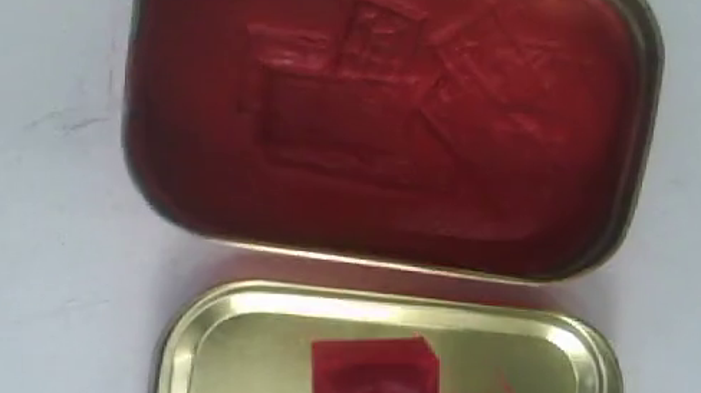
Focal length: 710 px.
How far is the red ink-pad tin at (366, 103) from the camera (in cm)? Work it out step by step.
Real span ≈ 14.0 cm
Edges: (128, 77), (648, 135)
Span in pixels = √((648 - 128)² + (135 - 77)²) = 523 px
Distance = focal length · real span / span in pixels = 710 · 14.0 / 523 = 19.0 cm
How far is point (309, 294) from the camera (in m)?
0.20
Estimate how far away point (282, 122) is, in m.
0.19
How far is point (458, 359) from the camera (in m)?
0.22
